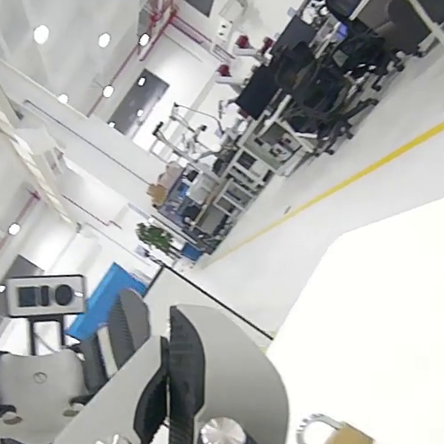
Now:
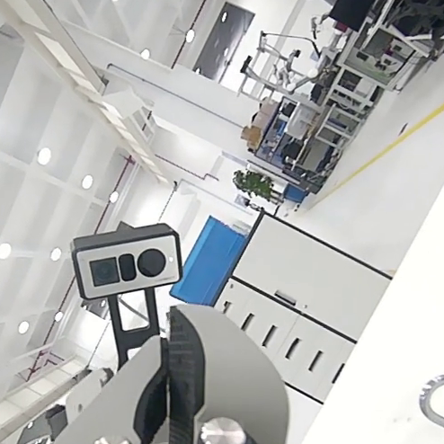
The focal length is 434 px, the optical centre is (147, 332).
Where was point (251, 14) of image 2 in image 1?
[166, 85]
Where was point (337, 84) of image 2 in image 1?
[236, 162]
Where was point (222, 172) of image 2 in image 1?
[126, 221]
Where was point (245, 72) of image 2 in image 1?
[156, 135]
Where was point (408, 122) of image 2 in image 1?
[292, 205]
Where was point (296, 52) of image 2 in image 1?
[202, 127]
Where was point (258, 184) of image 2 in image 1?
[158, 238]
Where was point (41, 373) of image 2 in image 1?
out of view
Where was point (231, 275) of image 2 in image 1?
hidden
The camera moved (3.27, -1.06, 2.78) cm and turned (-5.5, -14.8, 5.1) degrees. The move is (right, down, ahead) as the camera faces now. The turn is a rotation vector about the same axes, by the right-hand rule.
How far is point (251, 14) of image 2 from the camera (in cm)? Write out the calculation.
In image 1: (166, 85)
Lens distortion: too large to triangulate
Estimated depth ≈ 615.2 cm
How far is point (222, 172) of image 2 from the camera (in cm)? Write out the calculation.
In image 1: (126, 221)
Lens distortion: small
Without the rotation = (126, 221) rotated by (5.5, 14.8, -5.1) degrees = (228, 170)
Shift in x = 228 − 222 = 6 px, too small to triangulate
Estimated depth ≈ 647.3 cm
